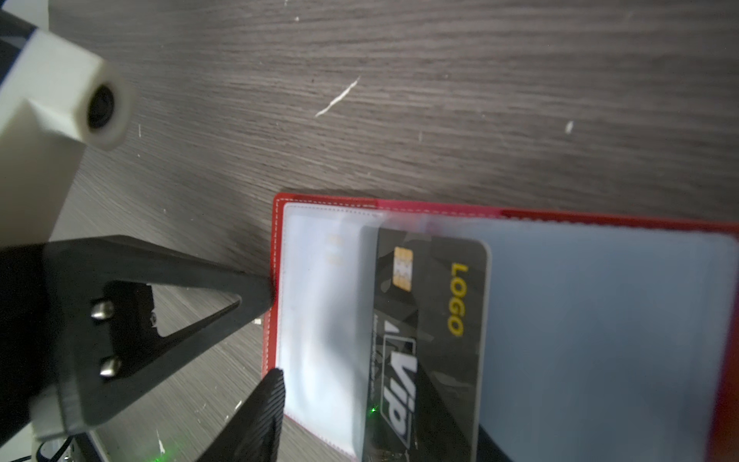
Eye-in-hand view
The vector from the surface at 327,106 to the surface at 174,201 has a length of 5.2 inches.
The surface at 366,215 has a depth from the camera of 3.9 inches.
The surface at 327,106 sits 4.3 inches from the camera.
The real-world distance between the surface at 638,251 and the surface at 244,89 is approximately 6.5 inches.
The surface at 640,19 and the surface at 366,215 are 3.4 inches apart.
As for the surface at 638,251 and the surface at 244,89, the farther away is the surface at 244,89.
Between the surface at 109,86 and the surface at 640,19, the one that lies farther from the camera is the surface at 109,86.
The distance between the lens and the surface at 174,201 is 6.9 inches.
